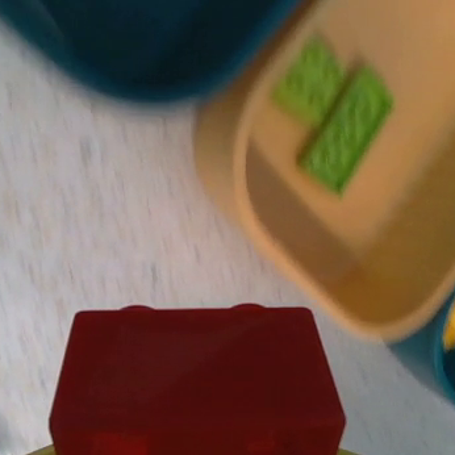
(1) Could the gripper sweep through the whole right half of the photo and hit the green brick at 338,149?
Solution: yes
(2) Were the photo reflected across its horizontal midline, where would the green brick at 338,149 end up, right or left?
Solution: right
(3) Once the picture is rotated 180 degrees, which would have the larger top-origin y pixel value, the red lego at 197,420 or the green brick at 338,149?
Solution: the green brick
